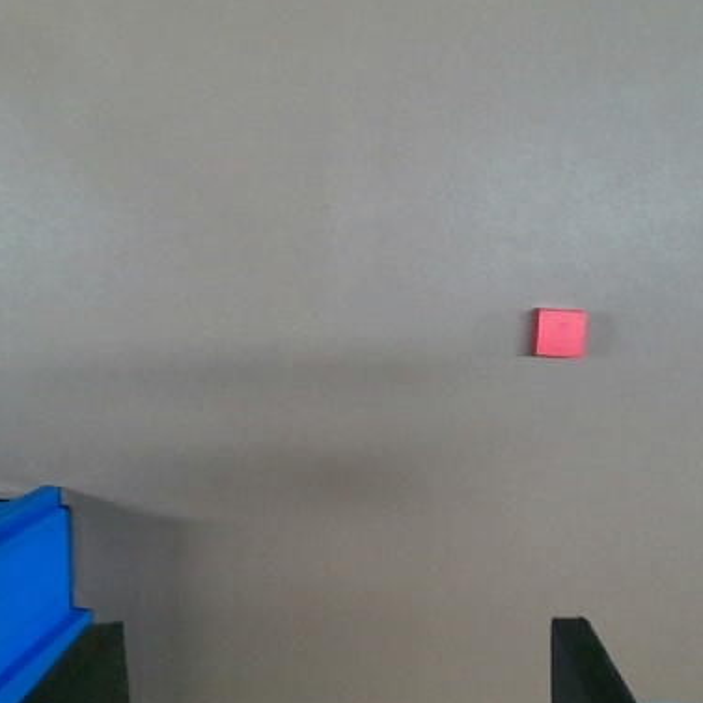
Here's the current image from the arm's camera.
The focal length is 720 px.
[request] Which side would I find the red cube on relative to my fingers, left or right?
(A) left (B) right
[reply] B
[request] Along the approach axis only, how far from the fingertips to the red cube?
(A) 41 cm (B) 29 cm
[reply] A
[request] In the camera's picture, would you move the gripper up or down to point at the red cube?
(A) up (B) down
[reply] A
